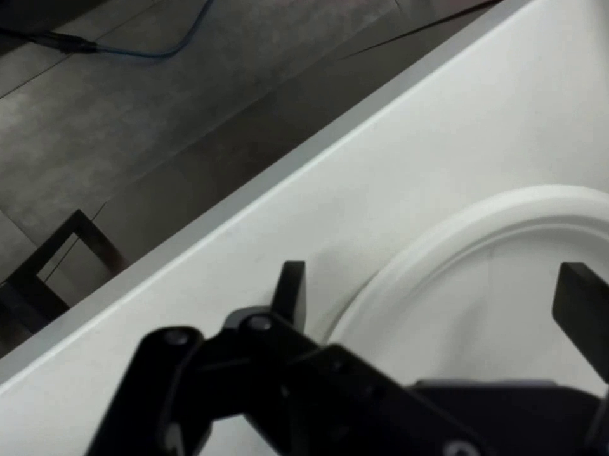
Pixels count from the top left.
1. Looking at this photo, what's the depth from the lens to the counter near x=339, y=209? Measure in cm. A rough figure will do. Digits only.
18
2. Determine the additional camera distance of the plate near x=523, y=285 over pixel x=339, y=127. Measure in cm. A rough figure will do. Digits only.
3
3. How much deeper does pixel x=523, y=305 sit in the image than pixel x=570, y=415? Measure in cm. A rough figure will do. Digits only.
13
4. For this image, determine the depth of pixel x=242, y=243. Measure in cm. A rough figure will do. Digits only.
17
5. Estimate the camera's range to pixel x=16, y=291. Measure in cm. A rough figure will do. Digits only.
28
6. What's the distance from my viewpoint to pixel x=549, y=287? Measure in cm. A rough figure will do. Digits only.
21
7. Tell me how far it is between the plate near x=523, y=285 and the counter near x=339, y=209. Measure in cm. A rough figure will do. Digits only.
10
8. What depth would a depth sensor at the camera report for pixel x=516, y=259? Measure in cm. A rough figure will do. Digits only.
20
